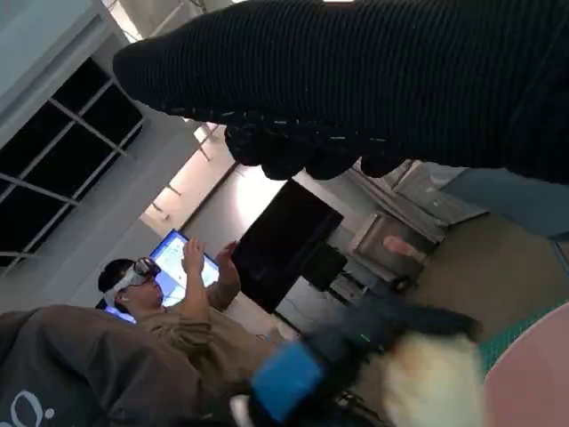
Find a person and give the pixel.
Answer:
(170, 312)

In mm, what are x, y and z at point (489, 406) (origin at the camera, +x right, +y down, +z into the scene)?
(155, 145, 267)

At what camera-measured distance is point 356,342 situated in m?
0.191

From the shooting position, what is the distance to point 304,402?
19.2 centimetres

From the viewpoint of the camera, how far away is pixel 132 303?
1.113 metres

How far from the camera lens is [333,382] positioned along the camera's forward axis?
194 millimetres

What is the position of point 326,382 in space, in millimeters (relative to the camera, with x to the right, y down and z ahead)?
(23, 93, 193)

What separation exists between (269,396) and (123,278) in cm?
107.4

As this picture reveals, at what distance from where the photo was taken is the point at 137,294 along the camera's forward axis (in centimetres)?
113.5

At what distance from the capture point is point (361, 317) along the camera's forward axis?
194 mm

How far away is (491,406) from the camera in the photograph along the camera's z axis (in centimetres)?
26.8

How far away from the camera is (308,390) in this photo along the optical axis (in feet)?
0.630

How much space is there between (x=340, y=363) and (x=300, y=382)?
0.077 feet
